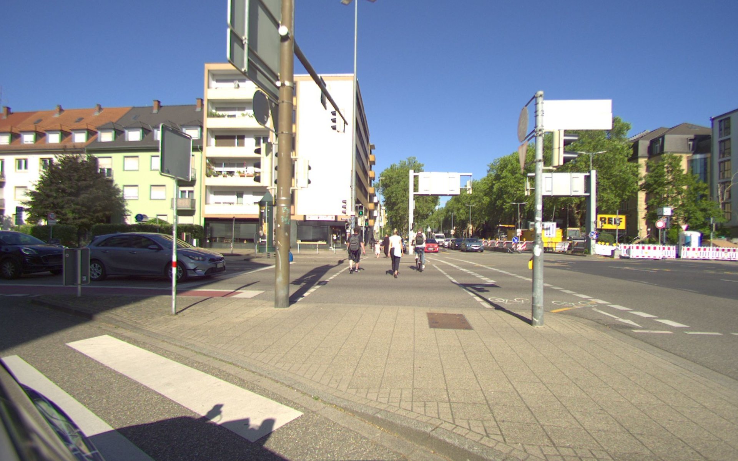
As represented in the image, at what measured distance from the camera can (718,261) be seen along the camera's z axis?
93.7 ft

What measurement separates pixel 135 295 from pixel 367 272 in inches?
326

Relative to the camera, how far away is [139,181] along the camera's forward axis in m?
39.8

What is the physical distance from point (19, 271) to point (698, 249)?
139 ft

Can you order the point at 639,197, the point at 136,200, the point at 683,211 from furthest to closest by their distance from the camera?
the point at 639,197 > the point at 683,211 > the point at 136,200

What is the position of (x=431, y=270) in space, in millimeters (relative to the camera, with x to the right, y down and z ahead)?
(2838, 1655, 15861)

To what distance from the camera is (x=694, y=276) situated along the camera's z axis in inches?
558

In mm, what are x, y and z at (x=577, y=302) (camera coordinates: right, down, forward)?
(4585, 1533, 8219)

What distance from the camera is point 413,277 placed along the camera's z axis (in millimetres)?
13088

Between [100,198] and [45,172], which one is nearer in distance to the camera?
[100,198]

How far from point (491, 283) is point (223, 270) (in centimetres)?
839

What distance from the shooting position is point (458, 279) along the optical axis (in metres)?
12.7

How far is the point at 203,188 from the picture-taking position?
124 feet

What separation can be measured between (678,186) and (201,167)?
177 feet

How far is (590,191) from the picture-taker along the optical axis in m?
32.5

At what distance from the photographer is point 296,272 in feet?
48.1

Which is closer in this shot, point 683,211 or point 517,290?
point 517,290

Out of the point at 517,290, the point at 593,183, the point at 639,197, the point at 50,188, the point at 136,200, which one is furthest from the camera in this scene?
the point at 639,197

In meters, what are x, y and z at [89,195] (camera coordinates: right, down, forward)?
(-25.88, -3.07, 36.27)

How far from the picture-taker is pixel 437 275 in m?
14.0

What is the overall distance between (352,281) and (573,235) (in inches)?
1700

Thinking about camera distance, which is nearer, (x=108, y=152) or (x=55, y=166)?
(x=55, y=166)

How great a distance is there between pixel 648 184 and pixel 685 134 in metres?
16.3
